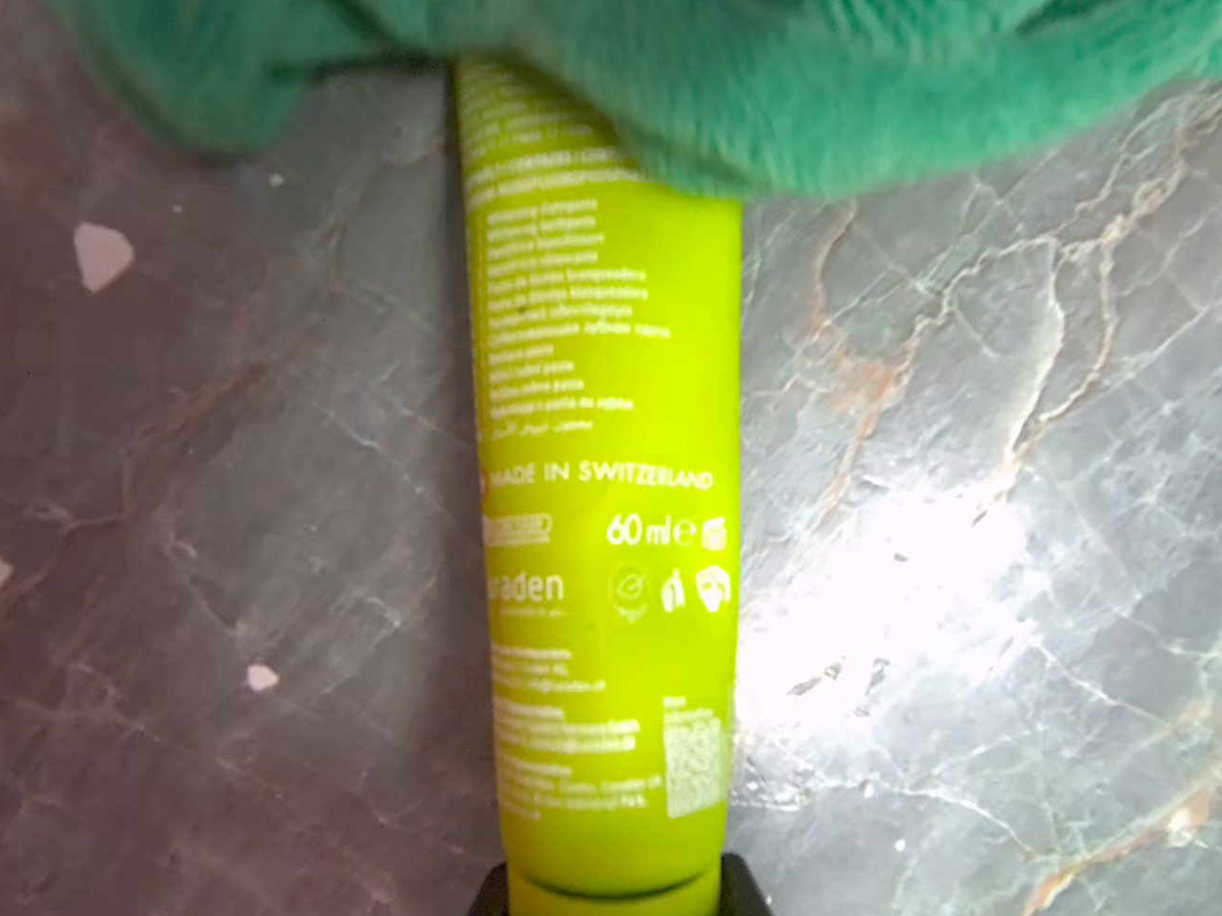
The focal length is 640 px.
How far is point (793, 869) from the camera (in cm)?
10.9
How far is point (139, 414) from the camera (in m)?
0.10
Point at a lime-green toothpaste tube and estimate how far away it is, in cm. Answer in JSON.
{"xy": [604, 260], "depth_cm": 7.4}
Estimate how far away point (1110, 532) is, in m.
0.11
